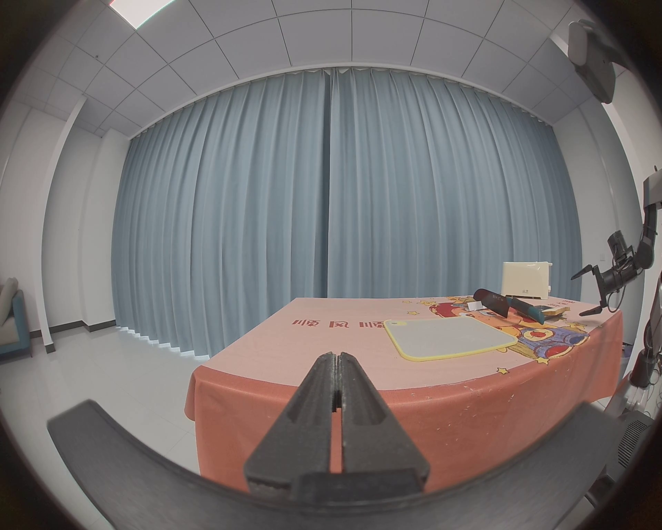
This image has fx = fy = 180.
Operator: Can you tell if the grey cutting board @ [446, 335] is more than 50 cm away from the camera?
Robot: nope
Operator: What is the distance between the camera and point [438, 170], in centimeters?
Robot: approximately 115.1 cm
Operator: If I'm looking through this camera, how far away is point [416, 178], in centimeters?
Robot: approximately 117.7 cm
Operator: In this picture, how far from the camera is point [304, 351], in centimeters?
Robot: approximately 28.7 cm
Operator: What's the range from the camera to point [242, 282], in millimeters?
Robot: approximately 1265 mm
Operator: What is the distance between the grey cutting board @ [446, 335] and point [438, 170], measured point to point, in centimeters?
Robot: approximately 134.3 cm
